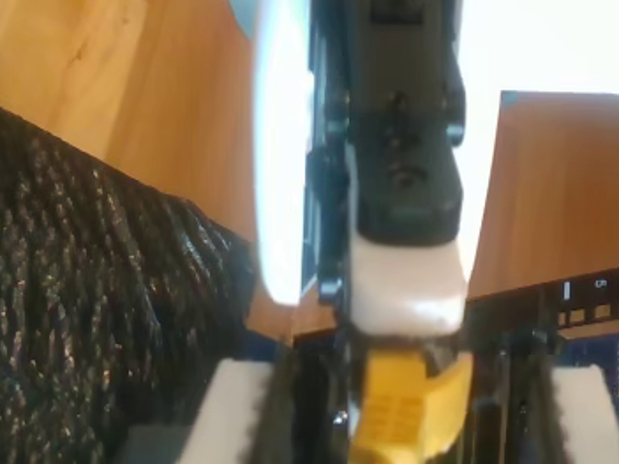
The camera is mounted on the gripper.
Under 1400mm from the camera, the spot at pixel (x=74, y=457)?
yes

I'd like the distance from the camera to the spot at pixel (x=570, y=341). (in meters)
0.575m

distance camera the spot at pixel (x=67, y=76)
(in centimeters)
70.7cm

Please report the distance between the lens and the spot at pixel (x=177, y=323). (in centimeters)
61.0cm

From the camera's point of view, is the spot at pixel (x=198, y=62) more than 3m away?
no

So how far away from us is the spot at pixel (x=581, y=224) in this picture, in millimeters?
2500mm

